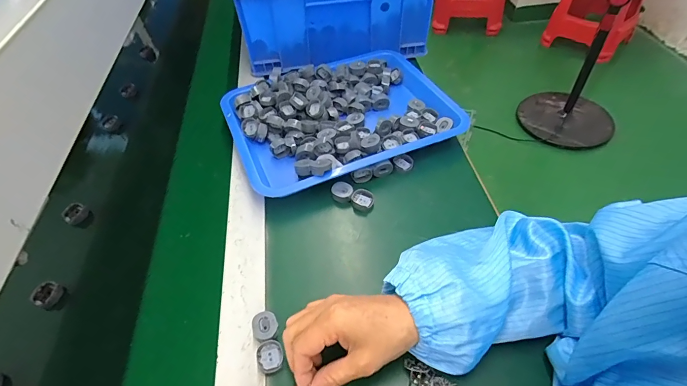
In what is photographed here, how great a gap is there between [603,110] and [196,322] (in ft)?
6.203

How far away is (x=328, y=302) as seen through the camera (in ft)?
1.063

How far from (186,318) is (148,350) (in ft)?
0.154

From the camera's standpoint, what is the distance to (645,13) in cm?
180.2

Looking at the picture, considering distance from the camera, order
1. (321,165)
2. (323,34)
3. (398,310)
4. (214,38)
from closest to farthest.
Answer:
1. (398,310)
2. (321,165)
3. (323,34)
4. (214,38)

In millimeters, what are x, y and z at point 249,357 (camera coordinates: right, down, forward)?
(-93, 164, 367)

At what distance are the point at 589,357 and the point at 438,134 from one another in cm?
33.2

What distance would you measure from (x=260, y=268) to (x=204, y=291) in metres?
0.071

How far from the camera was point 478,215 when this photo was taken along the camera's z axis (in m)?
0.469

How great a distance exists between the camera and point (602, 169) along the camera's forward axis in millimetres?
1575

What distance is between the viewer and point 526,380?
364 millimetres

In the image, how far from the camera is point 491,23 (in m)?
2.146

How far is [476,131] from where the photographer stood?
5.099ft

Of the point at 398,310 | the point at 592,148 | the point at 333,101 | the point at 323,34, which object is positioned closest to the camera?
the point at 398,310

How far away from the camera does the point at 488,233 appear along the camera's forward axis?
41.6 centimetres

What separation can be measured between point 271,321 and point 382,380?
124mm

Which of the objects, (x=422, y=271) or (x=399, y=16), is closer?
(x=422, y=271)

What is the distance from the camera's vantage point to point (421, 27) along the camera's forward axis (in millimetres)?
669

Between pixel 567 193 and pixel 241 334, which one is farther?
pixel 567 193

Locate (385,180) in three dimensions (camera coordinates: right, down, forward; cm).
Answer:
(5.7, -1.7, 50.9)

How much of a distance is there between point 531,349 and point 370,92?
0.430m

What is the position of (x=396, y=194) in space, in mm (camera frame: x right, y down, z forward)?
(71, 2, 494)

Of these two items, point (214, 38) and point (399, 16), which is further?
point (214, 38)
